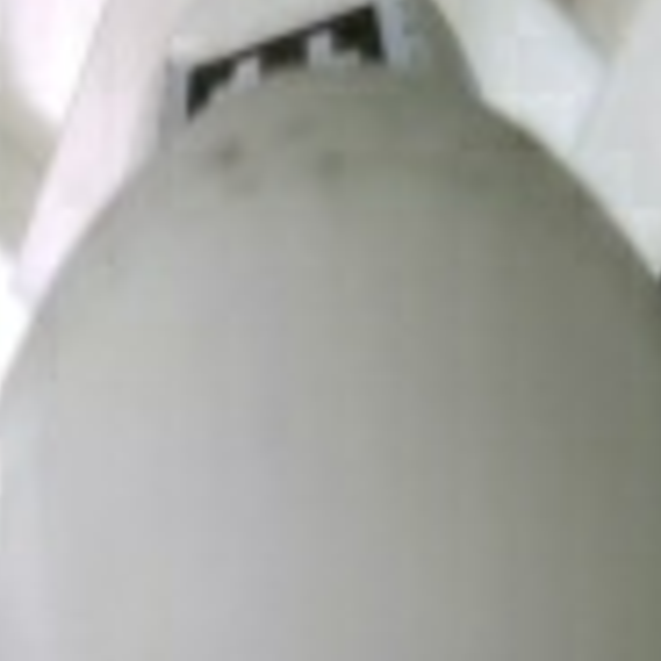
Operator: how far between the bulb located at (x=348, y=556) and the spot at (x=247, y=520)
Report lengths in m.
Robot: 0.006 m
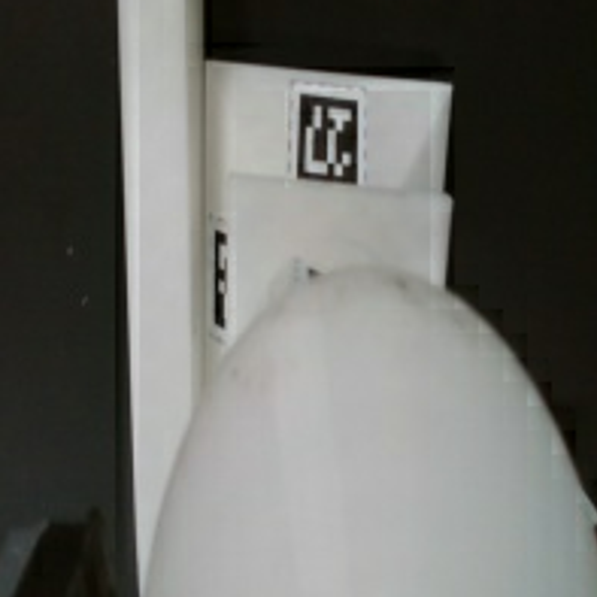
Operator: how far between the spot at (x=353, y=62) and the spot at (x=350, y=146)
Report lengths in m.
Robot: 0.023 m
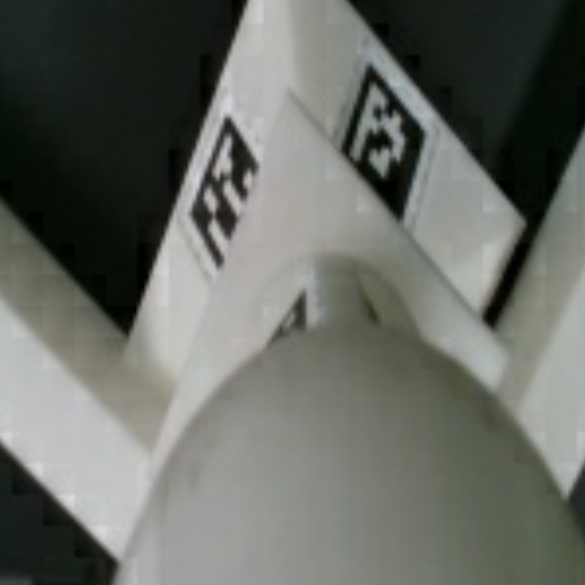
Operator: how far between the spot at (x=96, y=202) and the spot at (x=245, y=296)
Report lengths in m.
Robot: 0.080 m
